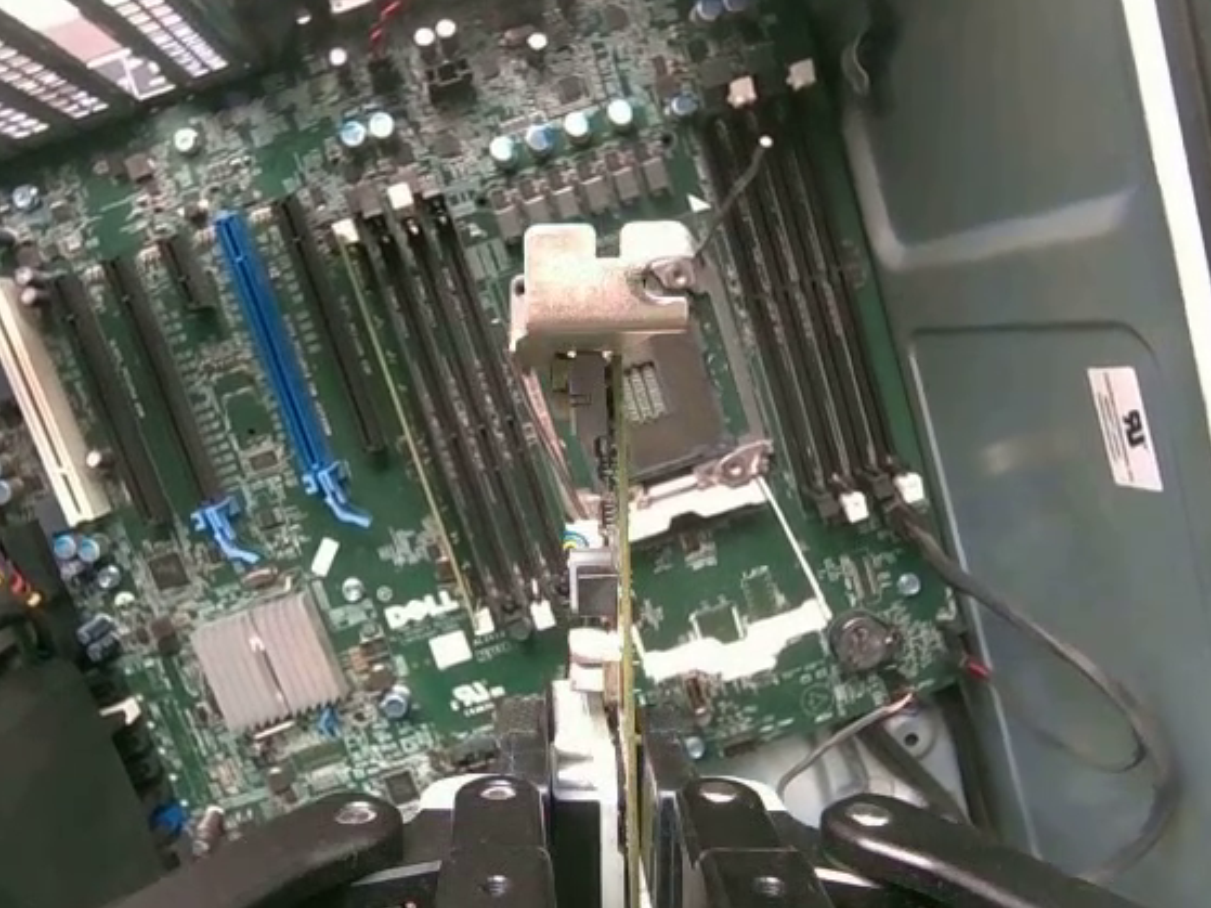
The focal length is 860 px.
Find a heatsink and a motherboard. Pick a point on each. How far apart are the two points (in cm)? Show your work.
Heatsink: pixel (267, 659), depth: about 30.3 cm
Motherboard: pixel (715, 614), depth: about 31.6 cm
Gap across the image: about 16.3 cm
Depth gap = 31.6 - 30.3 = 1.3 cm
Distance = sqrt(gap across the image^2 + depth gap^2) = sqrt(16.3^2 + 1.3^2) = 16.4 cm
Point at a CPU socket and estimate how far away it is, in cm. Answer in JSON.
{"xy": [683, 408], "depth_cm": 30.2}
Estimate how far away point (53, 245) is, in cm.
28.9
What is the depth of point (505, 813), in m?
0.10
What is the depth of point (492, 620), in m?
0.30
